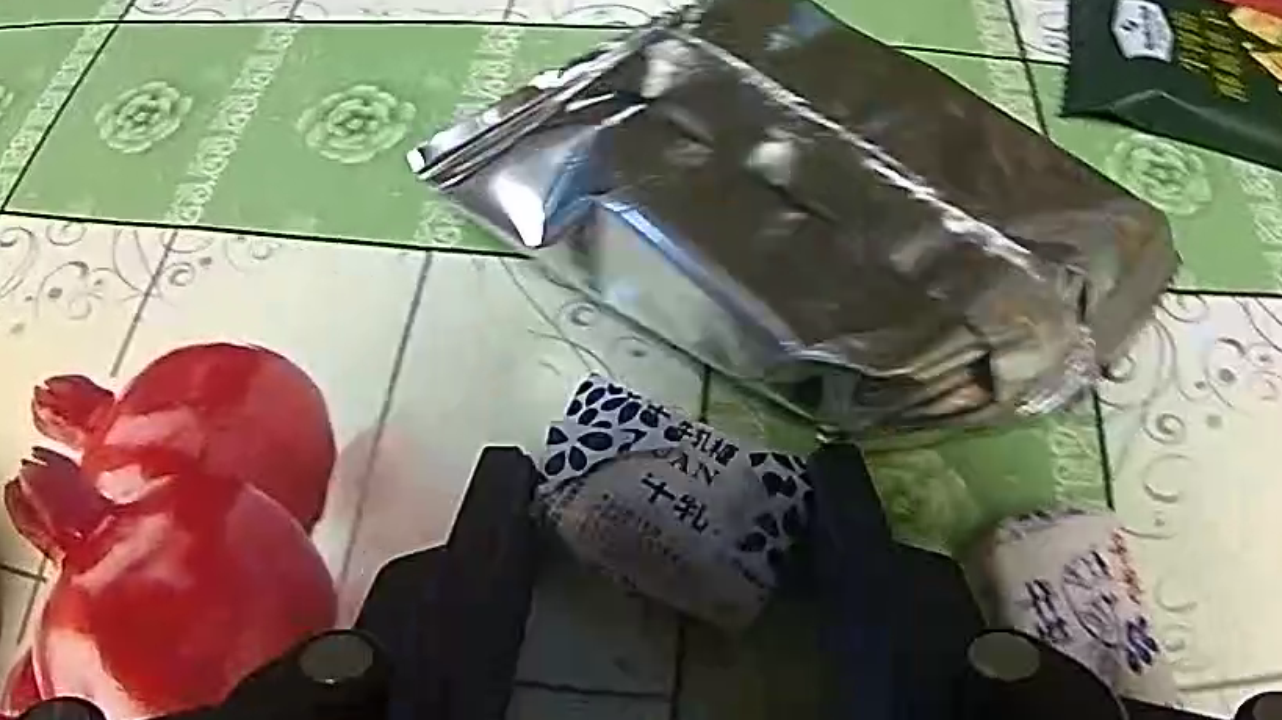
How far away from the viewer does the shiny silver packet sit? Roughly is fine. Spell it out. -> thirteen centimetres
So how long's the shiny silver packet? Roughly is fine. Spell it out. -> nine centimetres
